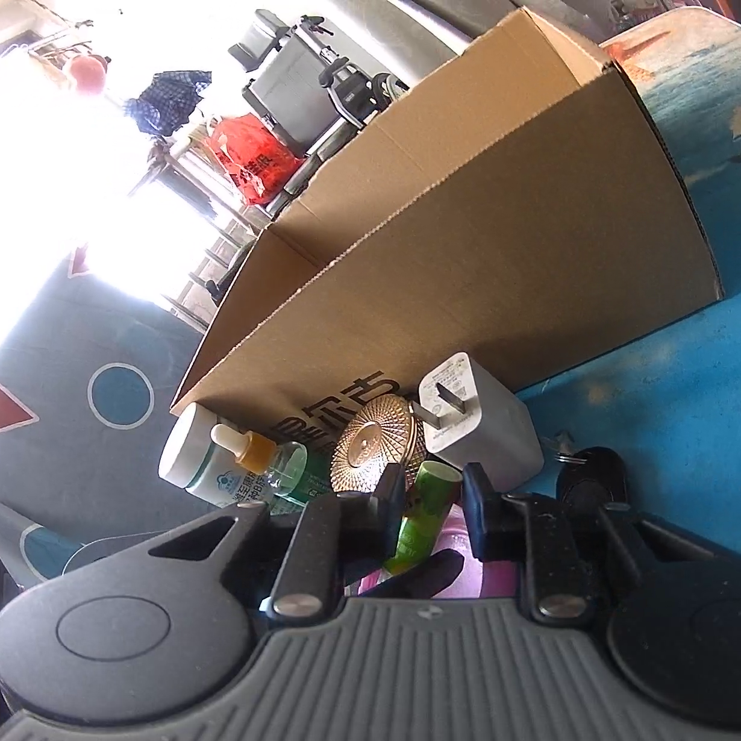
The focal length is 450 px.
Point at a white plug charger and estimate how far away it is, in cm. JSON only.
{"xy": [478, 422], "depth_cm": 16.6}
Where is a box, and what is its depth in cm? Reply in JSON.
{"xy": [484, 240], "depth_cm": 15.6}
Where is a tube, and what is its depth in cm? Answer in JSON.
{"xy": [424, 512], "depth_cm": 13.3}
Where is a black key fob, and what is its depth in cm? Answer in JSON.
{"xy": [595, 475], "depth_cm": 16.3}
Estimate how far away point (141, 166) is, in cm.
153.4
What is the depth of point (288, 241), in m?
0.42
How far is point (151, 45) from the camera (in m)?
1.45
